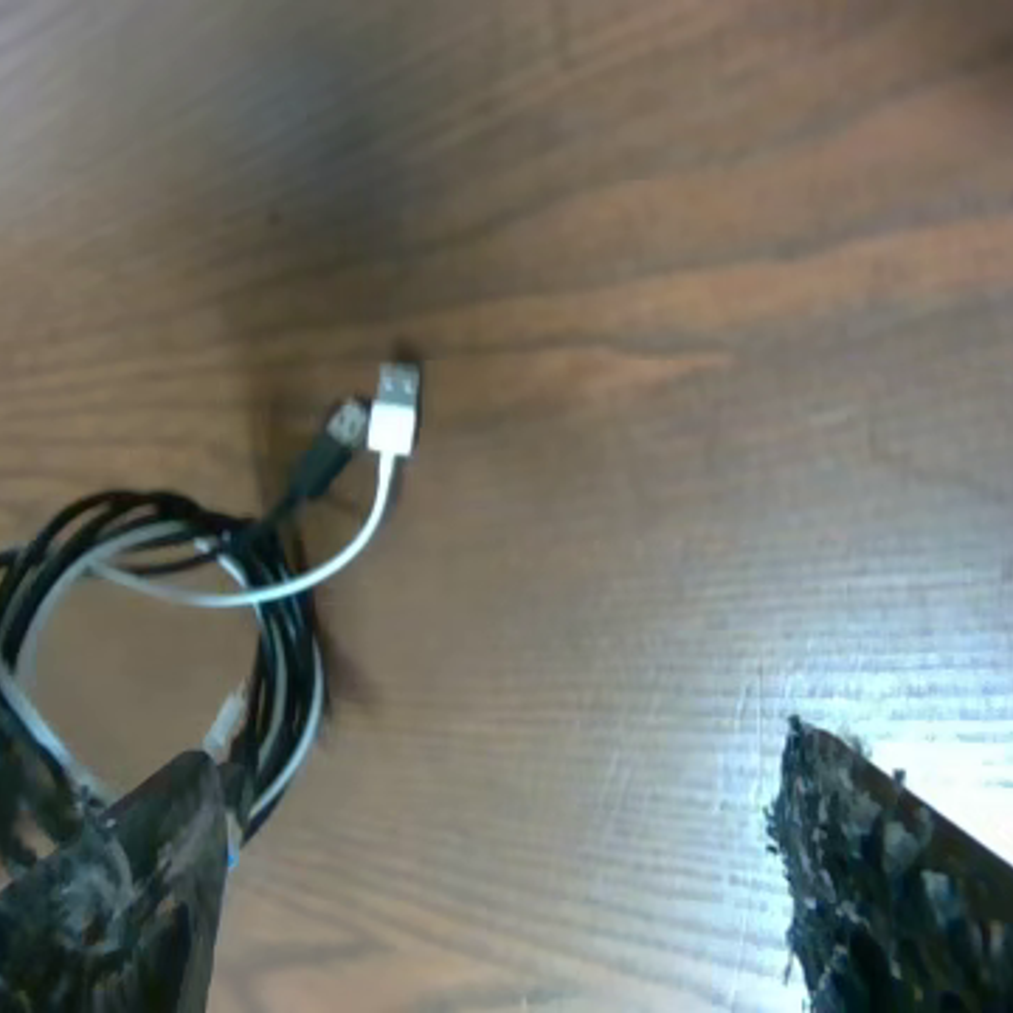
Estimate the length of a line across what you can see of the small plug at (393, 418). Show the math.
Real size ≈ 2.9 cm
Edges: (389, 455), (400, 363)
Apparent size = √((400 - 389)² + (455 - 363)²) = 93 px
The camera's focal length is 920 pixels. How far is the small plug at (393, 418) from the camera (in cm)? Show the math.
Depth = focal length × real size / apparent size = 920 × 2.9 / 93 = 28.7 cm
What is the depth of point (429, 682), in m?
0.299
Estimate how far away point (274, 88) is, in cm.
30.2
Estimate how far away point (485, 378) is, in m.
0.267
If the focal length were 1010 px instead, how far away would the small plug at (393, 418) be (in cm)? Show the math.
Depth = focal length × real size / apparent size = 1010 × 2.9 / 93 = 31.5 cm
